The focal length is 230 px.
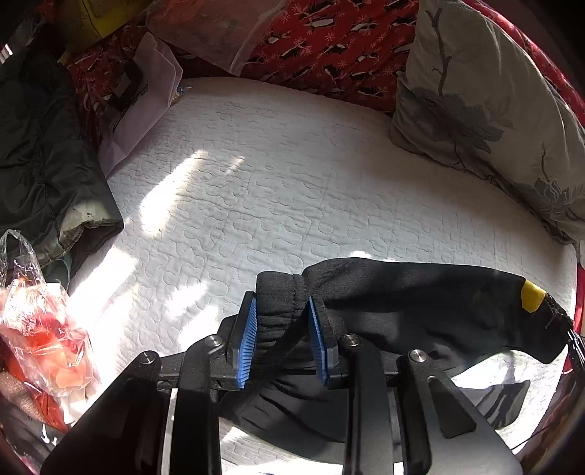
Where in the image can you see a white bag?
(135, 106)

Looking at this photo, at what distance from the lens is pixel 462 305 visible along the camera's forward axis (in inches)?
6.86

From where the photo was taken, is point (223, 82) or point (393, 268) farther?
point (223, 82)

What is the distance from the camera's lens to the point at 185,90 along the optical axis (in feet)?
1.21

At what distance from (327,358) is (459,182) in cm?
37.1

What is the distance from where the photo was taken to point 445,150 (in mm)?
269

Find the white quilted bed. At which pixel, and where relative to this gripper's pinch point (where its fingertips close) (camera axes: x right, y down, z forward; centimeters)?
[292,190], offset (1.4, -9.7, 15.1)

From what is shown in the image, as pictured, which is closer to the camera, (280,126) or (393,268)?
(393,268)

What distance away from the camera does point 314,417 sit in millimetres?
161

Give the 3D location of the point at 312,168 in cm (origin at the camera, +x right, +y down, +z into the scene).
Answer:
(4.1, -9.4, 29.1)

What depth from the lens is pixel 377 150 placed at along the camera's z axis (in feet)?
0.98

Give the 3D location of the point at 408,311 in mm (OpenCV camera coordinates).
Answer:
(116, 66, 176)

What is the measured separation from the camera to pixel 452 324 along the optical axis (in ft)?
0.57

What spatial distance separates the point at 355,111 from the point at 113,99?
1.810 feet

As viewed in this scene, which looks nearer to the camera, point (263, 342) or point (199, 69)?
point (263, 342)

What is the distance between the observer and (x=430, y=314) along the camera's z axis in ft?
0.57

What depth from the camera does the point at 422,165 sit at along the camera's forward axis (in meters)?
0.29

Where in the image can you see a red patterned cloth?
(329, 40)

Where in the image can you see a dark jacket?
[44,175]

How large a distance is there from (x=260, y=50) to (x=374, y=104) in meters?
0.24

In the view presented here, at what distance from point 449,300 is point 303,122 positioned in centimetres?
31.5
